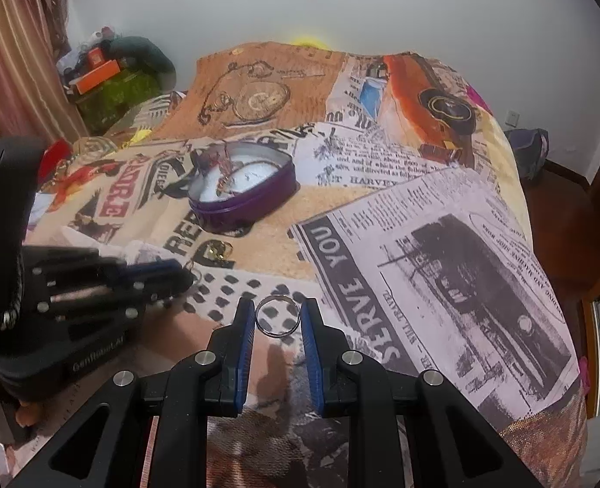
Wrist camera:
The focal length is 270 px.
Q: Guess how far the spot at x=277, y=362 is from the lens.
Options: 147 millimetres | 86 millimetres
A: 147 millimetres
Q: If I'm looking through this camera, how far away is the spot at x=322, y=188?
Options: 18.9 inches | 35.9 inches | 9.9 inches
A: 9.9 inches
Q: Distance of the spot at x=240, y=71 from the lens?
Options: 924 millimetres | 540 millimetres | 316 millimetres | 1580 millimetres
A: 540 millimetres
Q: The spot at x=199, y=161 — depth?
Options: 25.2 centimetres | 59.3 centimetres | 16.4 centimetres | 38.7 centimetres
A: 25.2 centimetres
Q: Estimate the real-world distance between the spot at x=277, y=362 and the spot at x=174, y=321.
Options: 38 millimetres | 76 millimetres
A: 76 millimetres
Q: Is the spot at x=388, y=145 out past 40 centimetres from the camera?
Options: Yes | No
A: No
